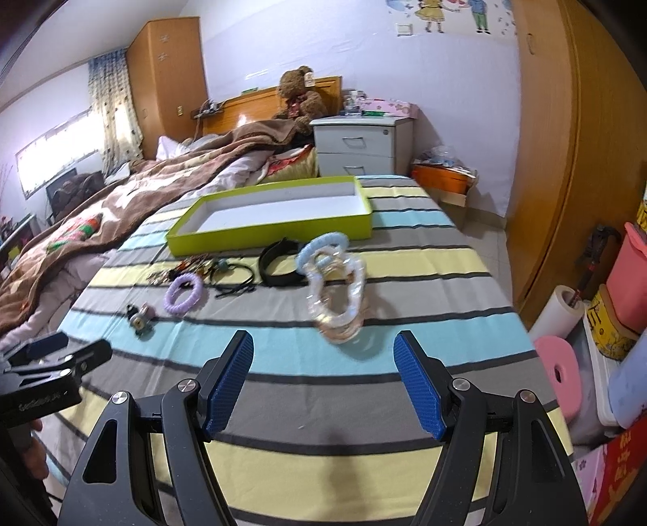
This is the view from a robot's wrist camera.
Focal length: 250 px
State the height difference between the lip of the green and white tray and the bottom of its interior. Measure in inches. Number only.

1.2

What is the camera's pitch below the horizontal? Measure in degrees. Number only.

37

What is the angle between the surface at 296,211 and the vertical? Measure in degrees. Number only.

89

